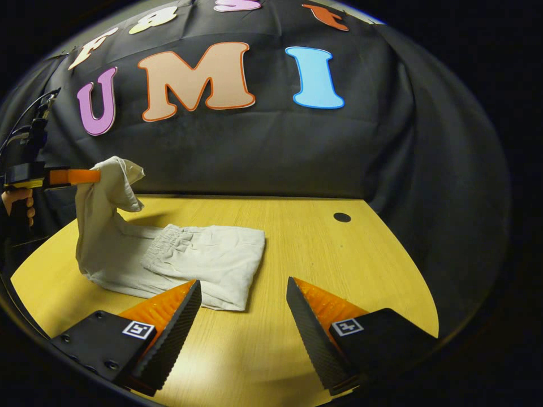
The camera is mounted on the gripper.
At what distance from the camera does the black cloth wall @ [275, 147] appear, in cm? 53.3 cm or so.
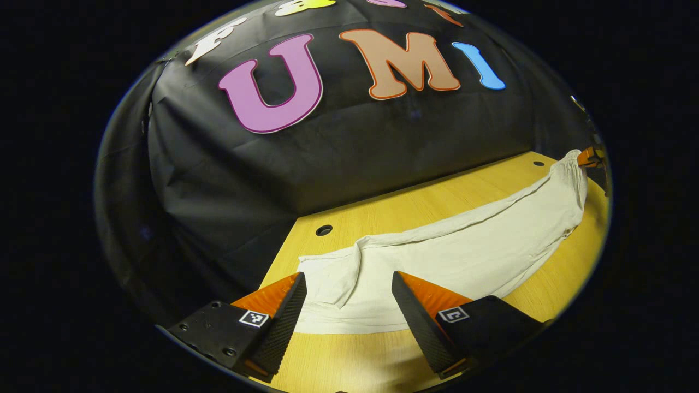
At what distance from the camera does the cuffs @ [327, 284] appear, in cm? 26.6 cm or so.
